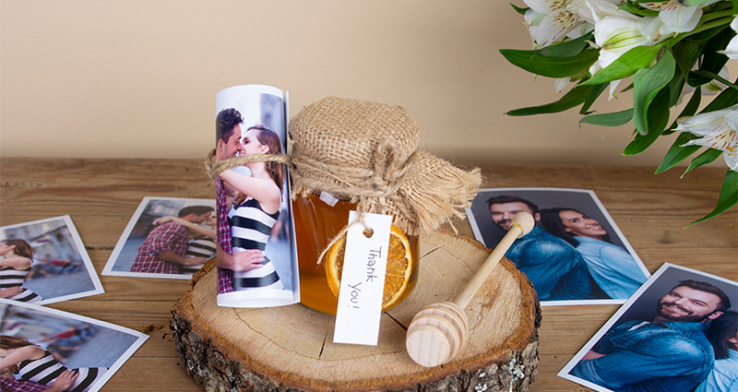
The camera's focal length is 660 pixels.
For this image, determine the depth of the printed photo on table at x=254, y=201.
Looks like 381 mm.

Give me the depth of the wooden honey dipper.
366 mm or so.

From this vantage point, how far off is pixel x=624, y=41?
349 mm or so.

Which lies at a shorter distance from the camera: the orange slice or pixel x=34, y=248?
Going with the orange slice.

